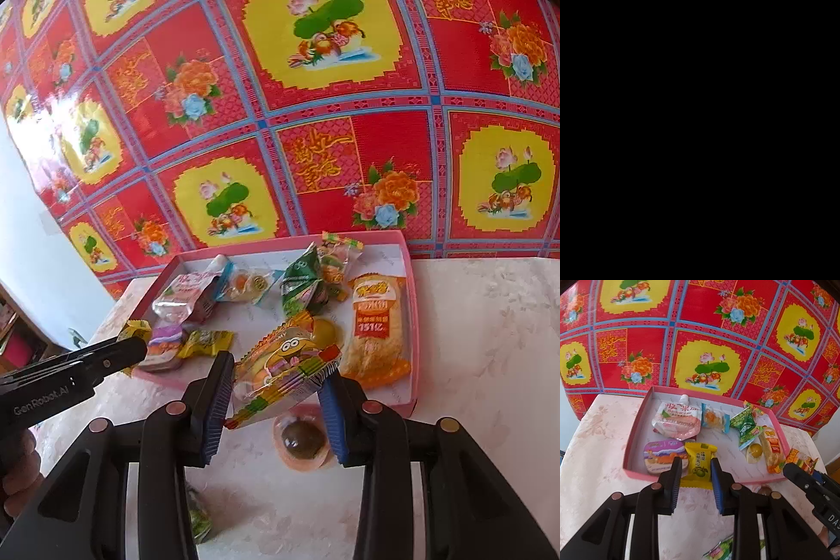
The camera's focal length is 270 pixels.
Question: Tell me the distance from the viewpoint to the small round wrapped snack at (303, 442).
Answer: Looks like 139 mm.

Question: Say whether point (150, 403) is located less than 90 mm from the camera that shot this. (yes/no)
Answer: no

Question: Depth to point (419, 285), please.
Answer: 218 mm, roughly.

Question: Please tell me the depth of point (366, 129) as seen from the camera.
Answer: Around 181 mm.

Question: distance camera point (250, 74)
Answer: Around 168 mm.

